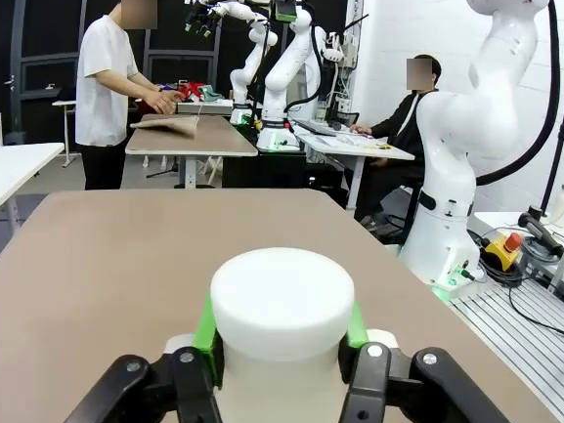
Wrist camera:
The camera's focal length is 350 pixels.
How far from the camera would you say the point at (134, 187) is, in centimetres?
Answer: The point at (134, 187) has a depth from the camera of 337.4 cm.
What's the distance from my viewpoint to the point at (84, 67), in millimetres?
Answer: In this image, the depth of the point at (84, 67) is roughly 1366 mm.
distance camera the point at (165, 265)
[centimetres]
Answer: From the viewpoint of this photo, the point at (165, 265) is 43.6 cm away.
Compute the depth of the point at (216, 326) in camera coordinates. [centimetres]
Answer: Along the camera's viewing axis, the point at (216, 326) is 11.2 cm out.
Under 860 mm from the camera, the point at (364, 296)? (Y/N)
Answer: Y
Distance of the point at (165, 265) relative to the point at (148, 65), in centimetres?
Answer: Measured in 3D, the distance from the point at (148, 65) to the point at (165, 265) is 443.3 cm.
